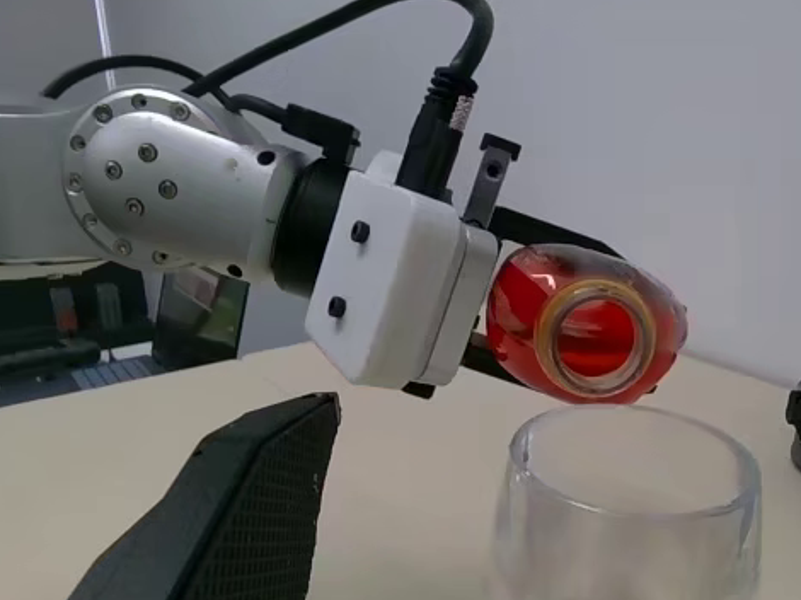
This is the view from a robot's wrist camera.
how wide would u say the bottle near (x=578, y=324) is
about 2.2 inches
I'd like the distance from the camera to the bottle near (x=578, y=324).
about 7.4 inches
